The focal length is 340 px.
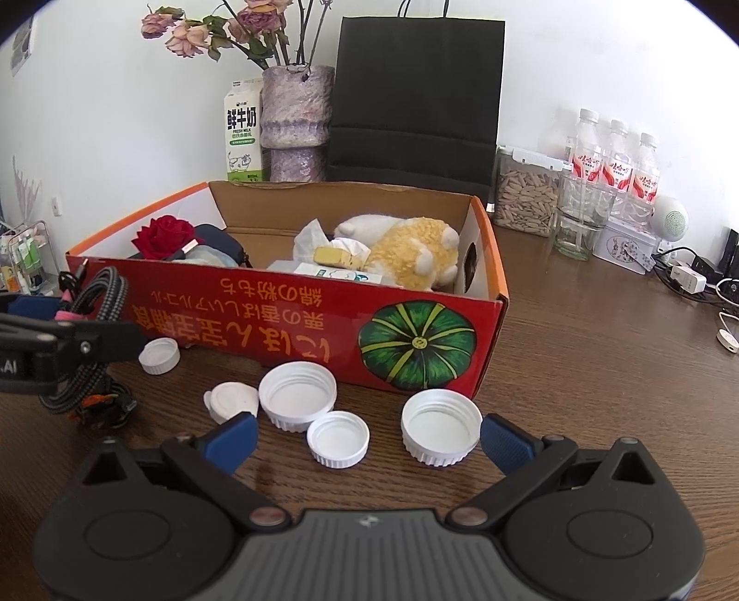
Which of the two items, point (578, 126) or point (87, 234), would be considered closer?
point (578, 126)

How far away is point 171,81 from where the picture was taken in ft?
1.825

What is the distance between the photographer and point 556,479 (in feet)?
0.232

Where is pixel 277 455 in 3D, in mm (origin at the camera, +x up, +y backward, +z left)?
(-60, -158, 46)

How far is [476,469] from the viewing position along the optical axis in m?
0.156

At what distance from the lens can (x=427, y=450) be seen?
15.0 centimetres

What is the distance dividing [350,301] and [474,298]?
57 mm

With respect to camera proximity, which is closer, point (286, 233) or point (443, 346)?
point (443, 346)

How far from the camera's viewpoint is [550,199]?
1.406ft

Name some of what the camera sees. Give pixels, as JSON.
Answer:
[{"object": "cable", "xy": [99, 314]}]

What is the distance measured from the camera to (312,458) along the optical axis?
15.9 centimetres

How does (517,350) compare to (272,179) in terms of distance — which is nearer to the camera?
(517,350)

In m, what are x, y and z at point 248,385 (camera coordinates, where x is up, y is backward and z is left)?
(-0.030, -0.195, 0.072)

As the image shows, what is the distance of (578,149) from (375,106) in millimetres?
326

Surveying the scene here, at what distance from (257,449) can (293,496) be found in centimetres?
3.3

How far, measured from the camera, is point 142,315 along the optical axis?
0.670 ft

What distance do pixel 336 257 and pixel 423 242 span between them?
0.243ft

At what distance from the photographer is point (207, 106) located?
58.5cm
